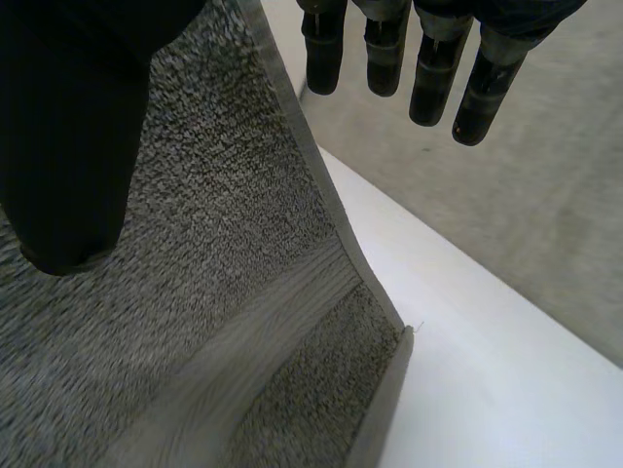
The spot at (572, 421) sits 29 cm from the camera.
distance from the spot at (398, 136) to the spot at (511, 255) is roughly 27 cm
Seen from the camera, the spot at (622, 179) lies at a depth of 43 cm.
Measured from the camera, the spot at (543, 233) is 49 cm away.
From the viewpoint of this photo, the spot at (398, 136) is 66 cm away.
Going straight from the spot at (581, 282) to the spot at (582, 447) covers 24 cm.
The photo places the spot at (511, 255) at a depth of 52 cm.
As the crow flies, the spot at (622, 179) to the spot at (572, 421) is 29 cm.
